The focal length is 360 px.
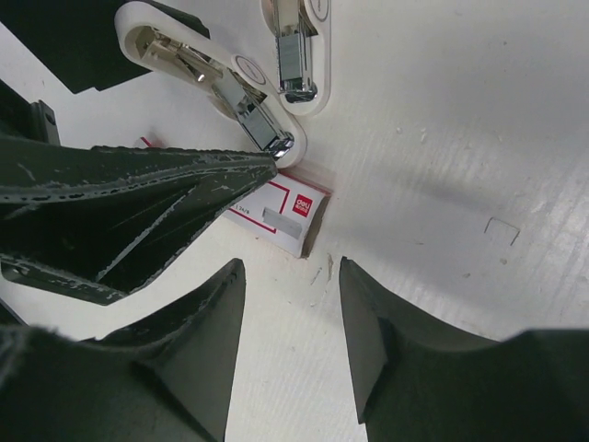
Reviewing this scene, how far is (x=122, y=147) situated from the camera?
110 millimetres

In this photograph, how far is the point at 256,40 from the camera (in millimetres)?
207

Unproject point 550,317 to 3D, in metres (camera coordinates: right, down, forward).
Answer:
(0.109, 0.040, 0.151)

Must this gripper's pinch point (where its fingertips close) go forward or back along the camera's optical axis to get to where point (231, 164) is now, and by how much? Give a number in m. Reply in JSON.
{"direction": "back", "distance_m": 0.018}

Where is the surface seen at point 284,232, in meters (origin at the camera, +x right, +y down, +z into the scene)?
(-0.006, 0.005, 0.199)

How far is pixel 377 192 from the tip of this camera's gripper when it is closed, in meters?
0.064

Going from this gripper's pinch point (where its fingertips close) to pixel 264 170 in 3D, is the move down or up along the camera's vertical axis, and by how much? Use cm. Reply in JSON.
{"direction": "up", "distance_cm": 3.9}

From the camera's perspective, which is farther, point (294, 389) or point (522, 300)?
point (294, 389)

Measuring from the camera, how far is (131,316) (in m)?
0.305

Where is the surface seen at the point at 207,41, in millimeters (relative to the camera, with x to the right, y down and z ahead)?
(-45, -92, 179)

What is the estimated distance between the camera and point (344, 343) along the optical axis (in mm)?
204

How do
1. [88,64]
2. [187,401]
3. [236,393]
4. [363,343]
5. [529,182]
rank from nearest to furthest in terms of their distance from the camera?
[187,401], [363,343], [529,182], [88,64], [236,393]

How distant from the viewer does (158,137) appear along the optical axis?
0.259m

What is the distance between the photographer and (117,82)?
188 millimetres

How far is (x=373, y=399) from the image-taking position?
88mm

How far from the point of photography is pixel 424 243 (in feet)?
0.571

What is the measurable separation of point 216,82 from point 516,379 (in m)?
0.200

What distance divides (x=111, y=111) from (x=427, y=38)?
0.239m

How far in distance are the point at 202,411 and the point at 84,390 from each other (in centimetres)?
4.5

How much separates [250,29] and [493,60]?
0.132 m

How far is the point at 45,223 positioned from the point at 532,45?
0.189 m

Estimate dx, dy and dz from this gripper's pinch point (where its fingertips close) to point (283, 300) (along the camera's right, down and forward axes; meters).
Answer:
(-0.006, 0.030, 0.072)

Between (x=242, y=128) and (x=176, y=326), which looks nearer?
(x=176, y=326)

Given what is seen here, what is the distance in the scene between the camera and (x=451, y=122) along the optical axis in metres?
0.161

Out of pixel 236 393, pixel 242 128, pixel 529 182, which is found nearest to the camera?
pixel 529 182

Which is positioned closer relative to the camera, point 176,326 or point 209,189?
point 176,326

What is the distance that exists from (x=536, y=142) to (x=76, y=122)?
33.6cm
